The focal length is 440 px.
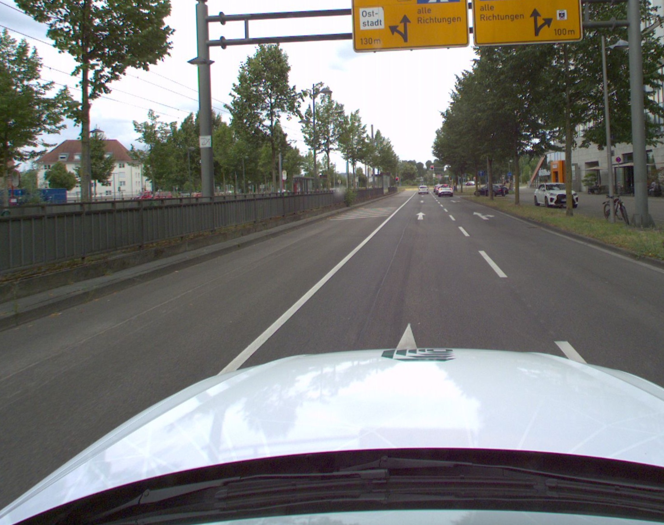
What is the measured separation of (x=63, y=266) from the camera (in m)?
7.67

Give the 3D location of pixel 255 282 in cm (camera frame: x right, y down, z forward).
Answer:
(-114, 28, 749)

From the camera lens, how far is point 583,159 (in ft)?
148

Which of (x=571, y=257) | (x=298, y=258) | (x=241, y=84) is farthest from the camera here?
(x=241, y=84)

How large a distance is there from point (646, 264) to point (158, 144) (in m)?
28.4

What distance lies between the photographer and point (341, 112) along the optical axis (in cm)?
2691

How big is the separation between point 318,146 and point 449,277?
21.7 metres

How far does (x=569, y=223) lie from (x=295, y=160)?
159 feet

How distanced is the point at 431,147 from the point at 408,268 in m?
58.4

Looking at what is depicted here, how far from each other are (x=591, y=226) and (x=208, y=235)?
34.5ft

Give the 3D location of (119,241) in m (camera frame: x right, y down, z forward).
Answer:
(-3.70, -0.44, 8.71)

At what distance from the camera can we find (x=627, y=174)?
3590cm

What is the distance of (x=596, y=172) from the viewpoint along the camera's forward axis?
44519 millimetres

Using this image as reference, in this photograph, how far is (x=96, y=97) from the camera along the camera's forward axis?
28.0 ft

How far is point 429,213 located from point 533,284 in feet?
56.6

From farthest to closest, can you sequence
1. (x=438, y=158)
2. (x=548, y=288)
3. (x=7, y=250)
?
(x=438, y=158), (x=7, y=250), (x=548, y=288)

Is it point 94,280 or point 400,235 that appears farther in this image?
point 400,235

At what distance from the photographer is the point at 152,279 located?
8335mm

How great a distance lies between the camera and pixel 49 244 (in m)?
7.25

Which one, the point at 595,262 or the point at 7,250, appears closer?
the point at 7,250

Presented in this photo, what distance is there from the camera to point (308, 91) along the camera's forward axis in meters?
17.1

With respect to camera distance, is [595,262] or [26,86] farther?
[26,86]

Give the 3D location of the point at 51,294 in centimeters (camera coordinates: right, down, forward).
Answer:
(-366, 34, 681)
